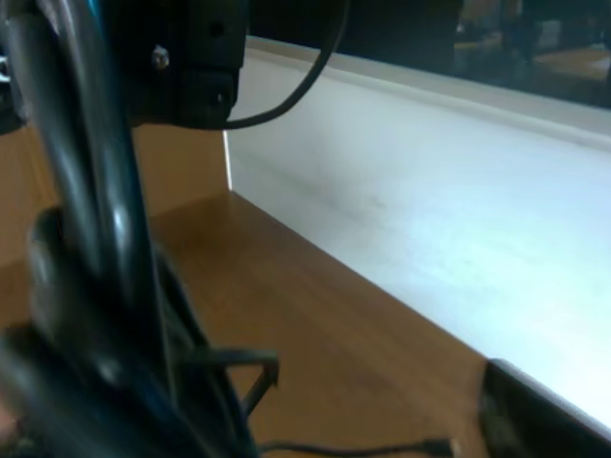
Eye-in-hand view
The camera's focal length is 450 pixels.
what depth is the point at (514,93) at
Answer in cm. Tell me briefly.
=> Estimated at 56.1 centimeters.
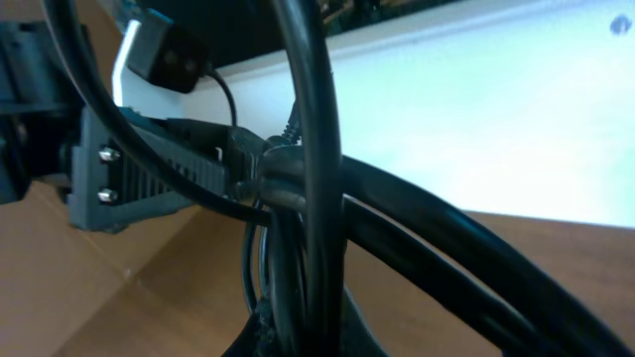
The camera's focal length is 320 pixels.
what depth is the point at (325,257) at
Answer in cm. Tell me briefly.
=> Estimated at 7.0 centimeters.
